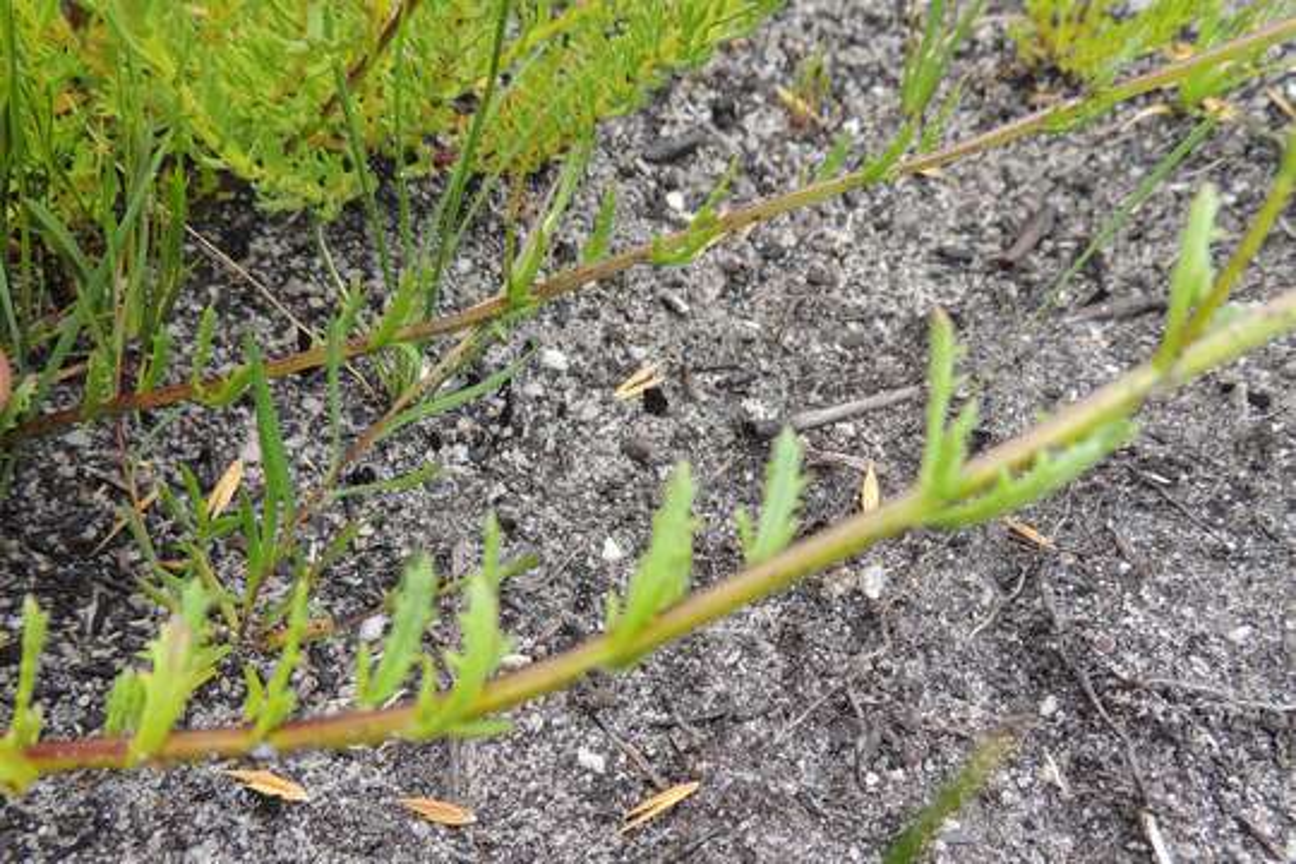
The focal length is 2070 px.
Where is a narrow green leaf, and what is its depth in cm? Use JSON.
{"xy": [656, 567], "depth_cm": 16.9}
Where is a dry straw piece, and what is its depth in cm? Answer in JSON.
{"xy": [270, 786], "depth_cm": 26.0}
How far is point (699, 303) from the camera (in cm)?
32.8
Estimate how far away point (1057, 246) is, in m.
0.34
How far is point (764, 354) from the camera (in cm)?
32.3
